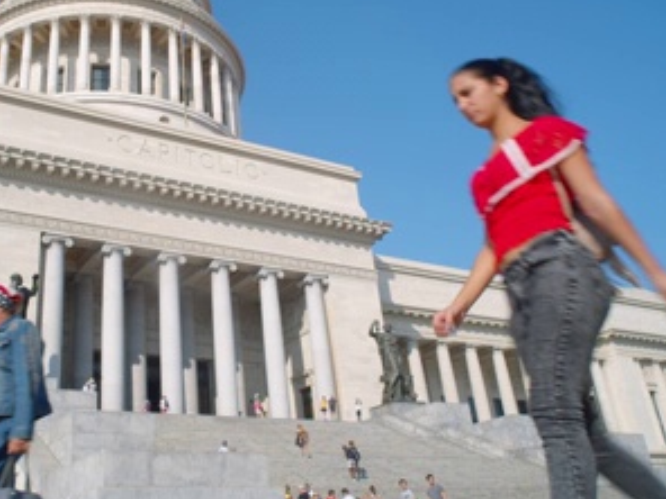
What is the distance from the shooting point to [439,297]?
1608 inches

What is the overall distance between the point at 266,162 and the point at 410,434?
13633mm

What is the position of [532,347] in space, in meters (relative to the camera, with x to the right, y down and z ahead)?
(0.77, 0.38, 3.08)

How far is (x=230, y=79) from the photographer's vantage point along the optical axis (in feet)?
160

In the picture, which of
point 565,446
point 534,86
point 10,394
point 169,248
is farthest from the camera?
point 169,248

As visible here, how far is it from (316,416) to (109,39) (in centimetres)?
2740

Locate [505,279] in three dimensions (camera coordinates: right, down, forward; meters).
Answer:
(0.69, 0.12, 3.16)

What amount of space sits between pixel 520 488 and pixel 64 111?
21.0 m

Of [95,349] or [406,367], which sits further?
[406,367]

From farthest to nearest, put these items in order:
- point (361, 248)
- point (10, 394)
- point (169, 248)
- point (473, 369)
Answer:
point (473, 369) → point (361, 248) → point (169, 248) → point (10, 394)

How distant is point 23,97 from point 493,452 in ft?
69.2

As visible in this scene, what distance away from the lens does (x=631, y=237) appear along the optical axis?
3.03 metres

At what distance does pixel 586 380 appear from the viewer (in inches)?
117

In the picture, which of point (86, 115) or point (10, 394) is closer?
point (10, 394)

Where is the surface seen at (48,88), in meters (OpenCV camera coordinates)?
(-16.25, -9.20, 40.16)

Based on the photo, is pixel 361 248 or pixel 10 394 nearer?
pixel 10 394

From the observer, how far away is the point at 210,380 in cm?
3280

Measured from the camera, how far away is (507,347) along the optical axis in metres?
43.6

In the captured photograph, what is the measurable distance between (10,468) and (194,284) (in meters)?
27.5

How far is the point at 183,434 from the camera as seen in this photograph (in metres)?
20.6

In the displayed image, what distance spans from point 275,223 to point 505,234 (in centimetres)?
2829

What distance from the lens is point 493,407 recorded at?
44066 mm

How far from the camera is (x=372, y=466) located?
68.1 feet
